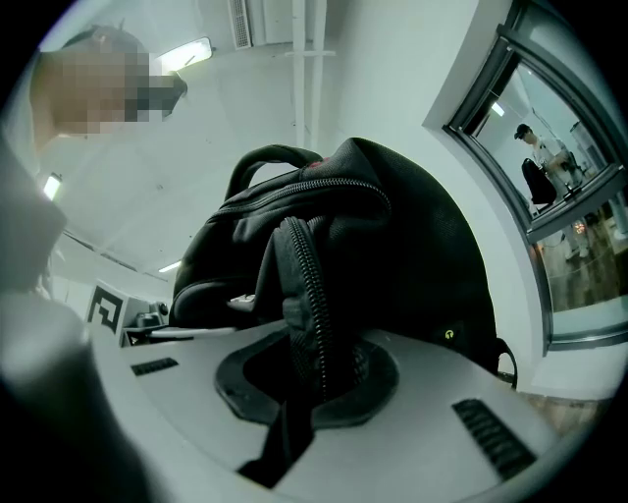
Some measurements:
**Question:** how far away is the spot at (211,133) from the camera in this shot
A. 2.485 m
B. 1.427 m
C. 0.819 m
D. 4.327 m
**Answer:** B

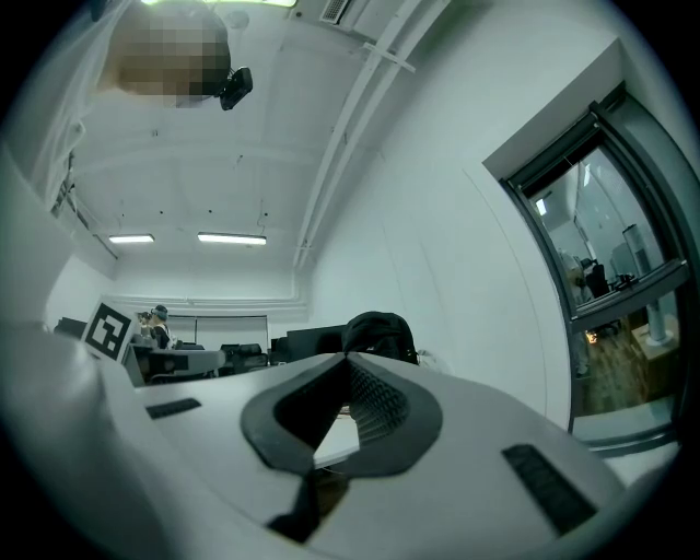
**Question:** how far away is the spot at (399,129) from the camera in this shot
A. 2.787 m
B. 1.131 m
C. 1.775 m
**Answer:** B

